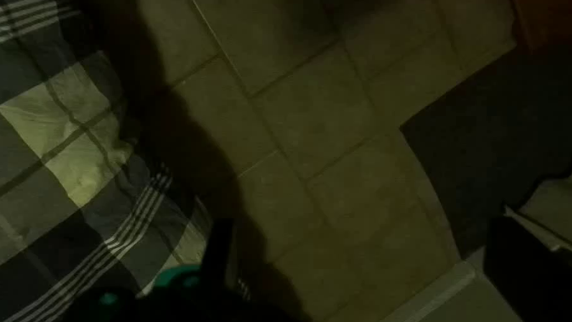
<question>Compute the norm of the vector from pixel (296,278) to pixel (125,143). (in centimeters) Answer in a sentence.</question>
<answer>The 3D distance between pixel (296,278) and pixel (125,143) comes to 98.7cm.</answer>
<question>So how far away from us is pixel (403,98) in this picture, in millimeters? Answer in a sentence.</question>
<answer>The estimated depth of pixel (403,98) from the camera is 1476mm.</answer>
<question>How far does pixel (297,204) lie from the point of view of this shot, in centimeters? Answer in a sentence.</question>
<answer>Relative to the camera, pixel (297,204) sits at a depth of 146.7cm.</answer>
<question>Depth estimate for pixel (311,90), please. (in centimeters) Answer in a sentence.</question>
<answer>From the lens, pixel (311,90) is about 137.1cm away.</answer>
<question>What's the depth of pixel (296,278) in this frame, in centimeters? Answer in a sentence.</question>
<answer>Pixel (296,278) lies at roughly 155.2cm from the camera.</answer>
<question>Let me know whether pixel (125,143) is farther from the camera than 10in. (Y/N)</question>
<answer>Y.</answer>
